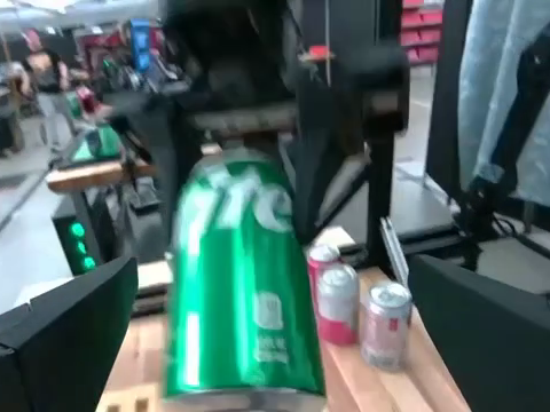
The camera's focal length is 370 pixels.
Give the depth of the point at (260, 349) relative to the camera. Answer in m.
Roughly 0.130 m

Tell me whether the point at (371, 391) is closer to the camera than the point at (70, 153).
Yes

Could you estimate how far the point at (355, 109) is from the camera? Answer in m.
Roughly 0.194 m

